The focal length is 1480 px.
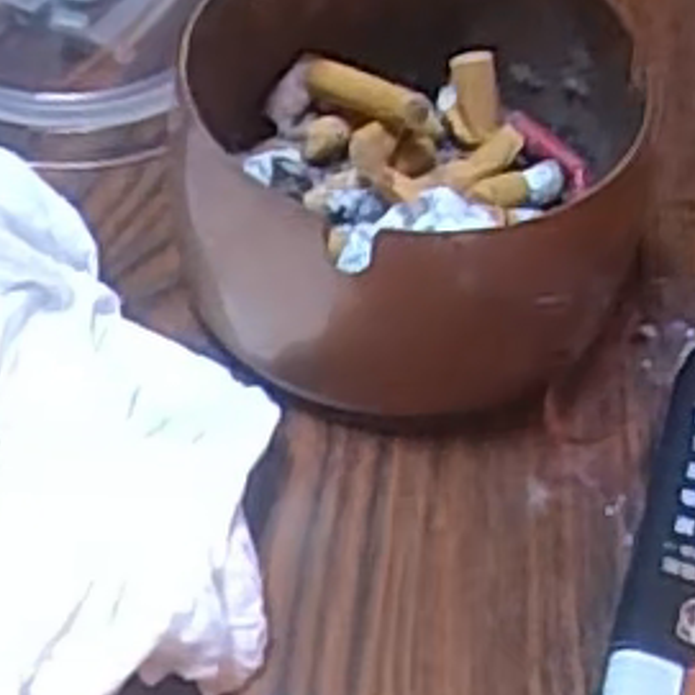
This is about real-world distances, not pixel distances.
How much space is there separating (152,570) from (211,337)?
0.060 metres

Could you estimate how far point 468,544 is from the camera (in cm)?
25.8

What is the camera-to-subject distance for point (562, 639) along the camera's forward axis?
246 mm

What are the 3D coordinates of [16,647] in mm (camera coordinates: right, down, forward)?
(-51, 46, 226)

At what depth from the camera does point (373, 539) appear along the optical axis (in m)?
0.258

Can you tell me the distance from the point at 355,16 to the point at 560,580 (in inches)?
4.82

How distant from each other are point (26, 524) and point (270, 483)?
0.046m

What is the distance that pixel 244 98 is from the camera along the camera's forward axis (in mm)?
303

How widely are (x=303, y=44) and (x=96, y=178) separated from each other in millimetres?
52

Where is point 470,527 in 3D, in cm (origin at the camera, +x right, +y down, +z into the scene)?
(2.1, 3.1, 26.0)

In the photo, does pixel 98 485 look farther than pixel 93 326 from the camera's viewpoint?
No

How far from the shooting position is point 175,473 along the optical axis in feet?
0.806

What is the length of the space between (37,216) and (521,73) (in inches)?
4.13

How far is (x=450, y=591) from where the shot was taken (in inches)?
9.93

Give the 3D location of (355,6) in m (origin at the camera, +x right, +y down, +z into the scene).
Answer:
(0.002, -0.069, 0.300)

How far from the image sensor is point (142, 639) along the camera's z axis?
0.225 meters

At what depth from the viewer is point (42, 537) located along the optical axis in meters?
0.240

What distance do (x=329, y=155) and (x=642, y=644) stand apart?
12.3 centimetres

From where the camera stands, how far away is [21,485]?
0.816ft
